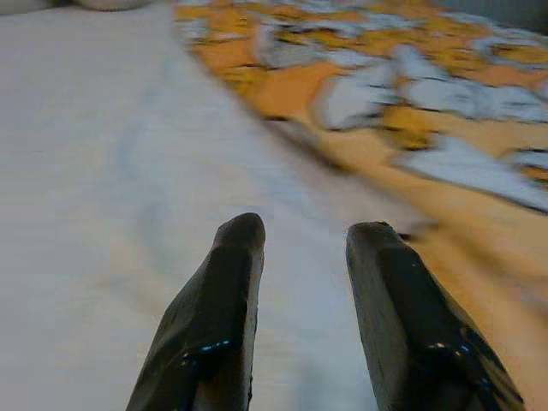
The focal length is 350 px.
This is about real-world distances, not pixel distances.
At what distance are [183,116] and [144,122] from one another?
0.053 m

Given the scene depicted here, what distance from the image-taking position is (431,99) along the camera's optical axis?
485mm

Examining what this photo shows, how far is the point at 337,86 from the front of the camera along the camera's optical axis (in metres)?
0.438

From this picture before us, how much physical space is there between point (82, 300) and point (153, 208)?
108 millimetres

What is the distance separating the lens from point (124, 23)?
2.802ft

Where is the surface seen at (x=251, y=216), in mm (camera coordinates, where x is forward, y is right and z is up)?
(102, -8, -3)

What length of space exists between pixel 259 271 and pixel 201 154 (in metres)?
0.342

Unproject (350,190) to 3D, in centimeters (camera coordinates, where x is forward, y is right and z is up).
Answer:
(34.9, 7.3, 1.5)

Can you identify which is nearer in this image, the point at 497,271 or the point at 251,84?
the point at 497,271

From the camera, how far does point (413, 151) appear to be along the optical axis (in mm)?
322

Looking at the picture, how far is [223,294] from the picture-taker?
6.4 centimetres

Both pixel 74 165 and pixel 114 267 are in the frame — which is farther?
pixel 74 165

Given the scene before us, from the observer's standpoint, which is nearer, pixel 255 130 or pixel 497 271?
pixel 497 271

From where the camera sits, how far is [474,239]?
0.762 feet

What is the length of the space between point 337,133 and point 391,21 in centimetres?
66.7

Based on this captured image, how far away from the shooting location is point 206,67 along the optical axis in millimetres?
588

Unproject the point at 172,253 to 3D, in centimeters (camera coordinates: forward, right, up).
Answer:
(29.4, -8.9, -4.1)

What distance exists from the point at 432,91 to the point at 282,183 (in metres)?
0.304

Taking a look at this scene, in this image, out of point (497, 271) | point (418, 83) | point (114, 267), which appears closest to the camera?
point (497, 271)

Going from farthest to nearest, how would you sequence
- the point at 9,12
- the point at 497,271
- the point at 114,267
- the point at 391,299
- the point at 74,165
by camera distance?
1. the point at 9,12
2. the point at 74,165
3. the point at 114,267
4. the point at 497,271
5. the point at 391,299

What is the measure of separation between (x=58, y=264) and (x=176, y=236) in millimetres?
97

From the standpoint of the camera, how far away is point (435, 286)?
6.6 cm

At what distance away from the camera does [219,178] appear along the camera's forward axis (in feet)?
1.220
